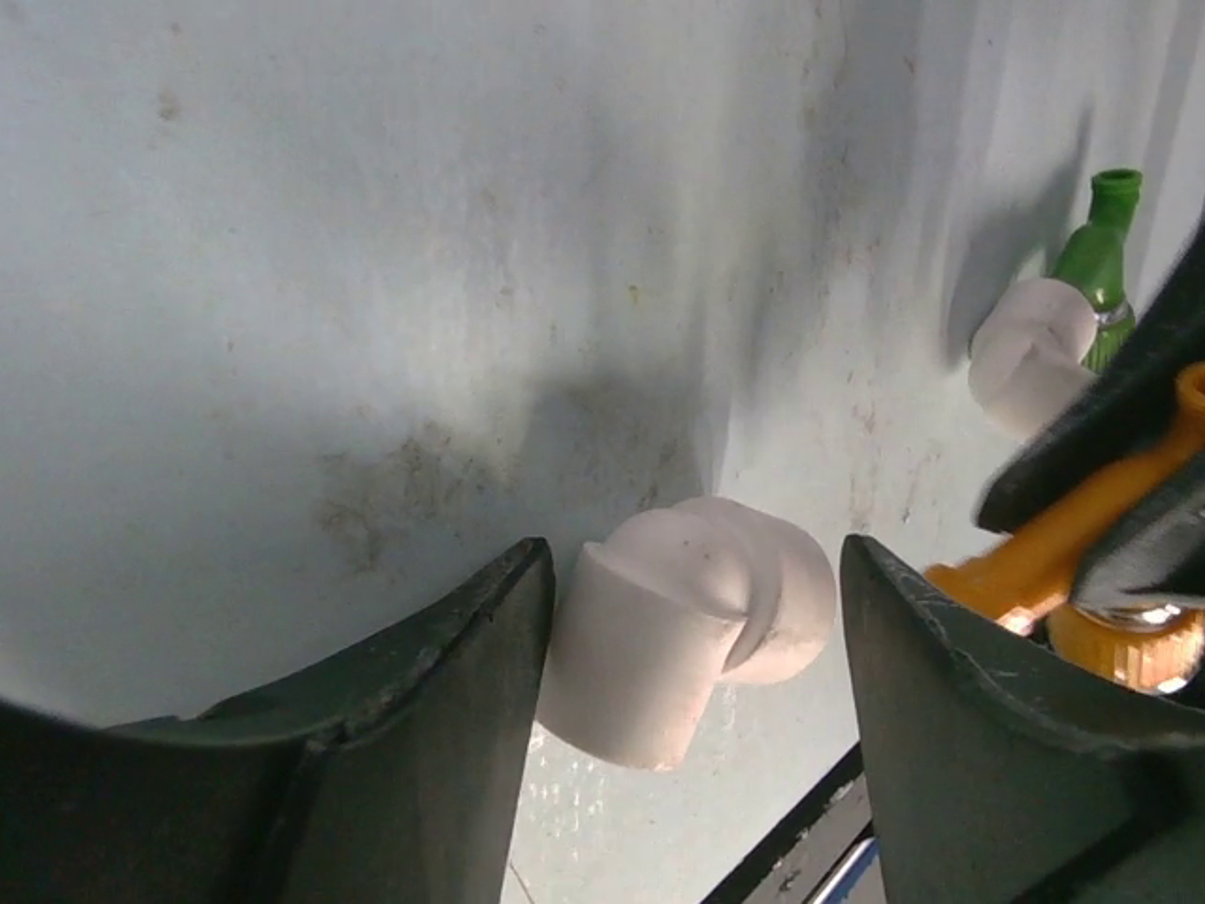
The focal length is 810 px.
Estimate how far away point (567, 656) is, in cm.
14.0
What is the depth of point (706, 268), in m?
0.170
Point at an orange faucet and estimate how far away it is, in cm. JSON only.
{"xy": [1006, 584], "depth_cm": 17.8}
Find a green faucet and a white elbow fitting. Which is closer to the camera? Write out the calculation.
Green faucet: at (1089, 264), depth ≈ 32.2 cm
White elbow fitting: at (701, 601), depth ≈ 13.5 cm
Compare the depths: 13.5 < 32.2
Closer to the camera: white elbow fitting
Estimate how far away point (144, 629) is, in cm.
10.1
